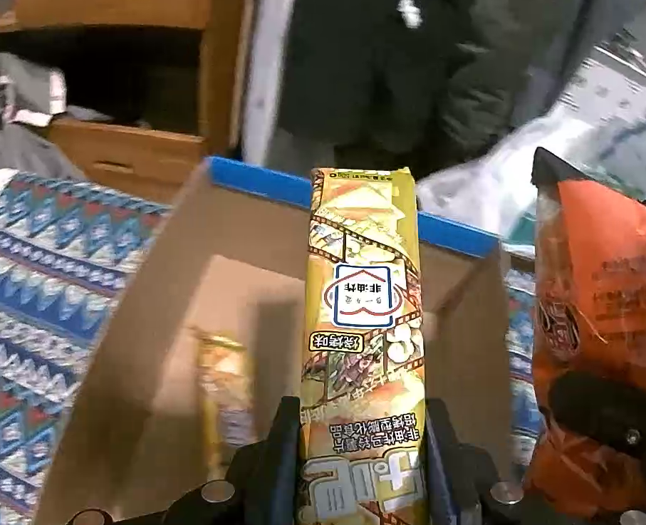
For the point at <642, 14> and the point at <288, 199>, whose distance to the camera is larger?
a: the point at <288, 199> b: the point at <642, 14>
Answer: b: the point at <642, 14>
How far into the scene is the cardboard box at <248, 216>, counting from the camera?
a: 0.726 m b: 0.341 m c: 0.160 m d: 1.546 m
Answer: b: 0.341 m
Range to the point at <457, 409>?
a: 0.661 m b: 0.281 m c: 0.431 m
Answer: b: 0.281 m
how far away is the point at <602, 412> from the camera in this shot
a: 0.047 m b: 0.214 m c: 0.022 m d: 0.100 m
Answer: d: 0.100 m
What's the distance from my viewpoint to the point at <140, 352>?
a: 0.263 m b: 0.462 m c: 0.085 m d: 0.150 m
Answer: a: 0.263 m
